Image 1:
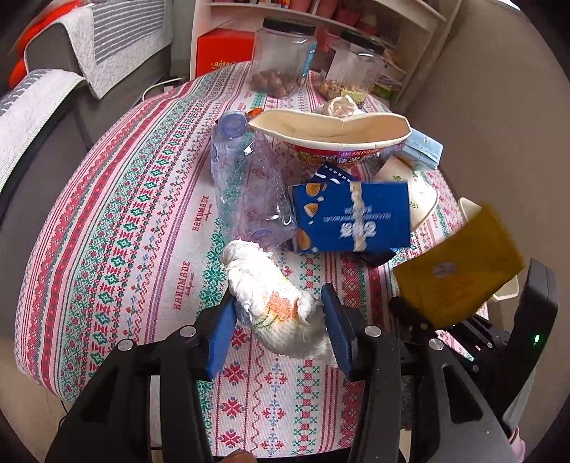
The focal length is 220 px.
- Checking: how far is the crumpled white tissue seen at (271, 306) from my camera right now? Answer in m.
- Roughly 0.098 m
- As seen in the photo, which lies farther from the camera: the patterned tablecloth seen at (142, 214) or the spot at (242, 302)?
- The patterned tablecloth seen at (142, 214)
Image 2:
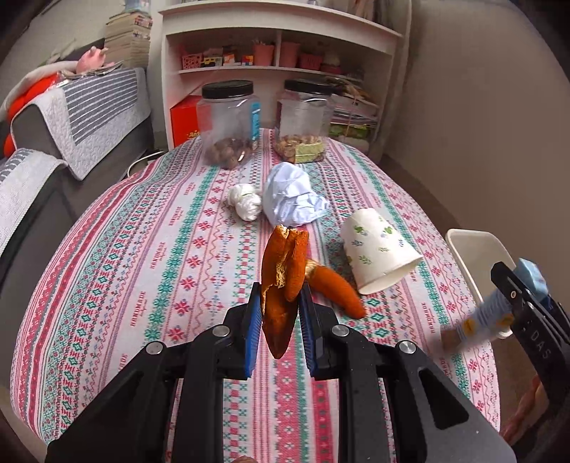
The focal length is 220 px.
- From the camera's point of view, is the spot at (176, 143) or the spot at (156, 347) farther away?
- The spot at (176, 143)
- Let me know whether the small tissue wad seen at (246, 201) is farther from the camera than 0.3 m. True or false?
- False
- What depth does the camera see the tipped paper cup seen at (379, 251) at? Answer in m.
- Roughly 0.197 m
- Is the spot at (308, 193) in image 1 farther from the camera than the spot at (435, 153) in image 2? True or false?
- False
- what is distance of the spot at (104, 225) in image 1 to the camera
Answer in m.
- Roughly 0.162 m
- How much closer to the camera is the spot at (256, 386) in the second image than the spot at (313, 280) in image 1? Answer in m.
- 0.043 m
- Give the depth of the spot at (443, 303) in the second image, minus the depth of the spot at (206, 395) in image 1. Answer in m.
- 0.086 m
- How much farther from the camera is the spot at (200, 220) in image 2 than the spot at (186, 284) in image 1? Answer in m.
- 0.114 m
